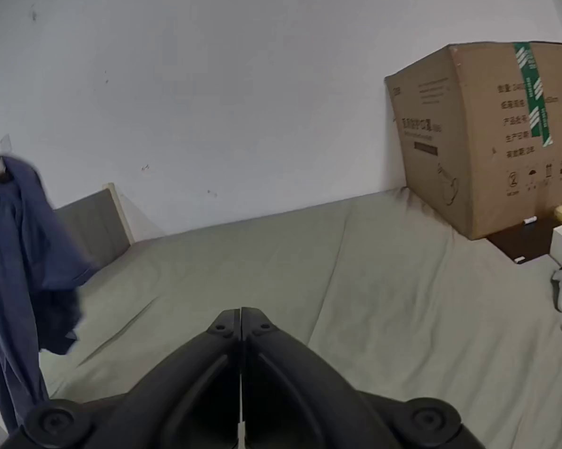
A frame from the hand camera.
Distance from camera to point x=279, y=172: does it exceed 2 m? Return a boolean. false
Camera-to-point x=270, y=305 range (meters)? 0.619
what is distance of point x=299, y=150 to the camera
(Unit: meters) 1.185
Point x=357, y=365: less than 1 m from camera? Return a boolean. true
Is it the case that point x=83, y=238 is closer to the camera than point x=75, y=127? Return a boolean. true
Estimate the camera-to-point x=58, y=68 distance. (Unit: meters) 1.075
